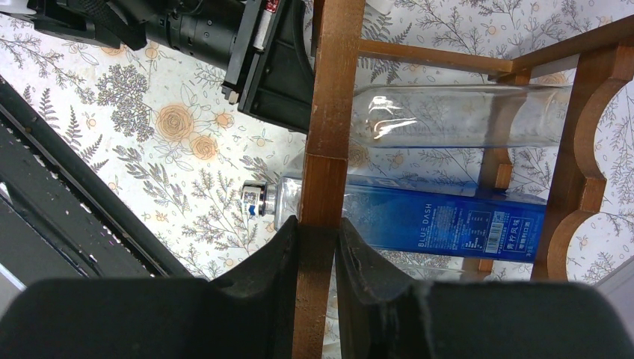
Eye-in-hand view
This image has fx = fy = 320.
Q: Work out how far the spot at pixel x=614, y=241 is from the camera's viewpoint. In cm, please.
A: The depth is 40.7 centimetres.
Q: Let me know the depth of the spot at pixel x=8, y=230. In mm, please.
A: Roughly 367 millimetres.
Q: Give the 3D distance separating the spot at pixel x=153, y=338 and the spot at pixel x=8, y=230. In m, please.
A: I'd say 0.481 metres.
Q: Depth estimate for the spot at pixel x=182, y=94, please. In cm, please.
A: The spot at pixel x=182, y=94 sits about 35.7 centimetres away.
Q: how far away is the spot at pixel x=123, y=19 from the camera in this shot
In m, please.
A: Its depth is about 0.217 metres.
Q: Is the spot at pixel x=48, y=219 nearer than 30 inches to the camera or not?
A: yes
